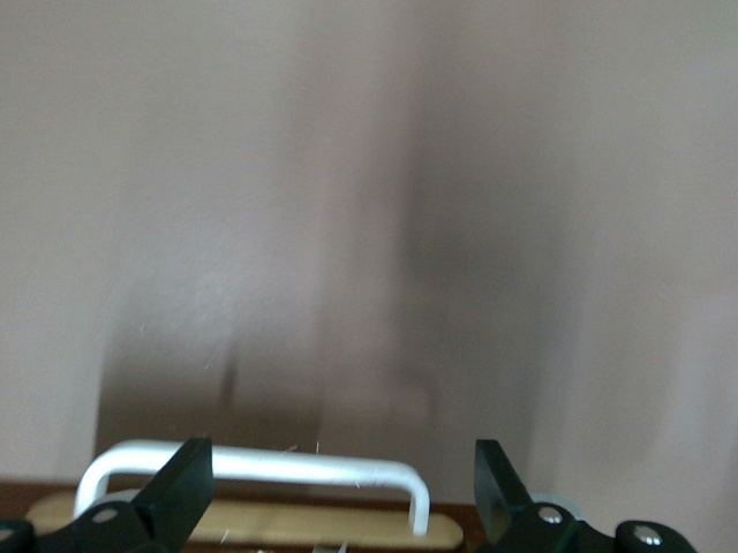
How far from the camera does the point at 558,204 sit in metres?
0.389

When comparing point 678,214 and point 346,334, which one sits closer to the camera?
point 346,334

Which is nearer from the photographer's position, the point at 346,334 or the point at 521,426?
the point at 346,334

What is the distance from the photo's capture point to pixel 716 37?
40.0 cm

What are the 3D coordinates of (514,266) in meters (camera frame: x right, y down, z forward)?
(0.123, -0.013, 0.387)

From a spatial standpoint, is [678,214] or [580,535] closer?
[580,535]

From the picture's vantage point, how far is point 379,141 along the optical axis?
365 millimetres

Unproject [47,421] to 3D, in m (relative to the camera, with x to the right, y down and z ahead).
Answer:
(-0.249, 0.107, 0.339)

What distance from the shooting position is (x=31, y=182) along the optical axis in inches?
12.99

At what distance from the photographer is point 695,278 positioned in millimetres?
411

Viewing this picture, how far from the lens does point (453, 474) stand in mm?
388

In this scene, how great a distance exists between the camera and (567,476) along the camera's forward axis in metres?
0.403

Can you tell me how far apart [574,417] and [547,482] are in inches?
2.50

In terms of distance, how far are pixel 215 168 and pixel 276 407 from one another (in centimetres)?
19.7

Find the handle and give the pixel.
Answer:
(248, 464)

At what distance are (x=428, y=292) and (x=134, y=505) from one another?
0.949ft

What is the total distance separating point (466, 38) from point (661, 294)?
28.7cm

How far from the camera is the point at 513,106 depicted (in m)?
0.378
